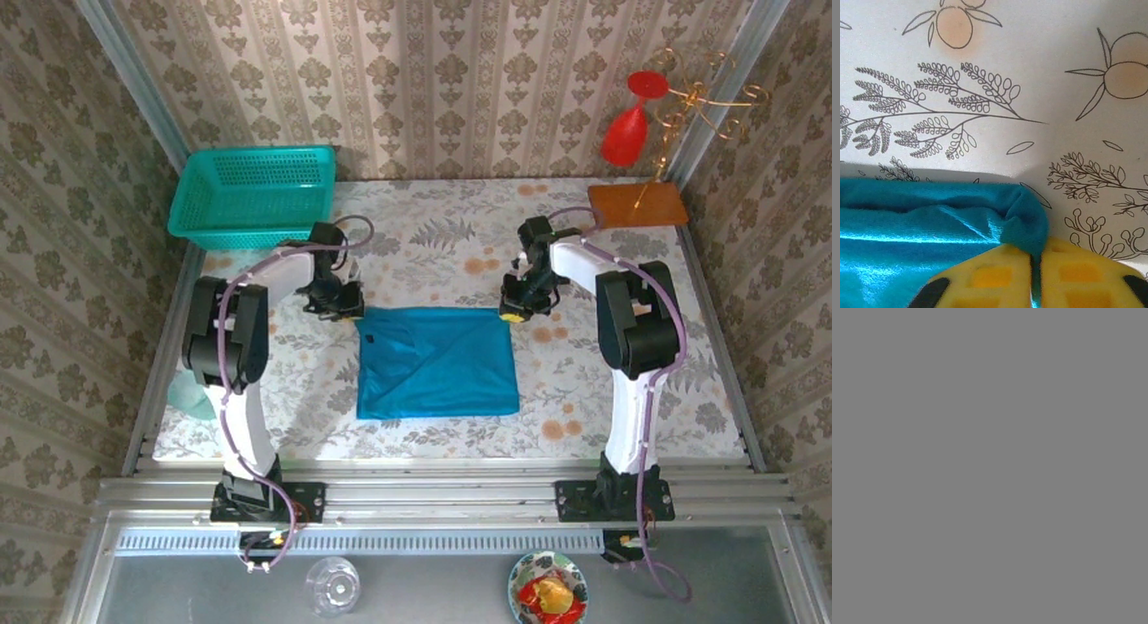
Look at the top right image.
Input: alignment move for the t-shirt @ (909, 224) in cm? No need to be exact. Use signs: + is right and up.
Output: -5, 1
